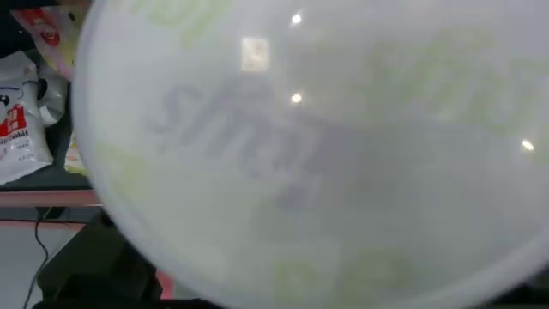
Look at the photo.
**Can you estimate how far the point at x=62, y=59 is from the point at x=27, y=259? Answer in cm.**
116.4 cm

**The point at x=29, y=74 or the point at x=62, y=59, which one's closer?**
The point at x=62, y=59

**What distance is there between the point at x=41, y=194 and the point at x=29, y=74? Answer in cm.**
21.4 cm

